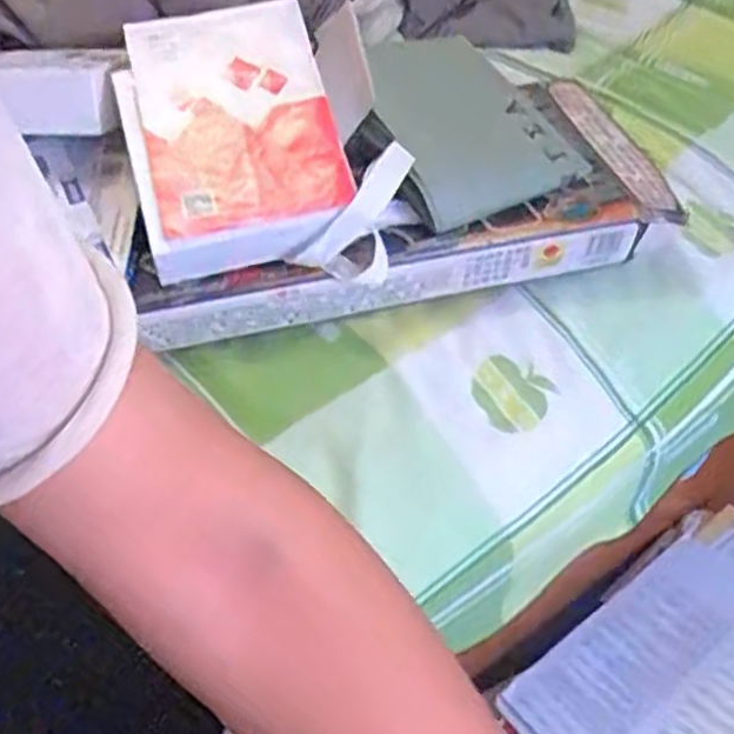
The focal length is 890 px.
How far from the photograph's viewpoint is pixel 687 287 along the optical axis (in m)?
0.759

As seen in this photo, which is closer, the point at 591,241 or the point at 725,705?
the point at 591,241

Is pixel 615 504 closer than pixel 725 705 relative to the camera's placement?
Yes

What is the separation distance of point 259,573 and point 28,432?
95 mm

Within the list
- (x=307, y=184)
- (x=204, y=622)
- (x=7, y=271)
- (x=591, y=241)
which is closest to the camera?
(x=7, y=271)

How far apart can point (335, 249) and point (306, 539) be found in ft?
1.259

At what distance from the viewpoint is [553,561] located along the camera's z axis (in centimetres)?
70.9

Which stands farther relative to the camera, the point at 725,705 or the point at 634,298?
the point at 725,705

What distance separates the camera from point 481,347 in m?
0.704

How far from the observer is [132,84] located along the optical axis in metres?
0.680

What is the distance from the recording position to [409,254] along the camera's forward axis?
703 millimetres

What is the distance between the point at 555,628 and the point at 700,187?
1.546 feet

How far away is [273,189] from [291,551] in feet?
1.267

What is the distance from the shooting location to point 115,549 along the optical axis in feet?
0.959

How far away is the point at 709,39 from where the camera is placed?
3.138ft

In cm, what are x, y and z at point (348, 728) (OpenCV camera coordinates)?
(-0.7, 12.9, 32.0)

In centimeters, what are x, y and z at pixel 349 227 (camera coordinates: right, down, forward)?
(-1.3, -10.5, 66.7)

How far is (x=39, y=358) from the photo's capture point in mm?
253

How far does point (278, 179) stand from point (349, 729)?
0.427m

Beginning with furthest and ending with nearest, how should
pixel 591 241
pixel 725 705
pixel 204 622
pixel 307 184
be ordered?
pixel 725 705 > pixel 591 241 > pixel 307 184 > pixel 204 622

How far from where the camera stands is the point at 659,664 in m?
0.872

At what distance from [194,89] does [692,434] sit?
49.2 centimetres

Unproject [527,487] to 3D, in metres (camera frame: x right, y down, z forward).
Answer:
(0.114, 0.086, 0.636)
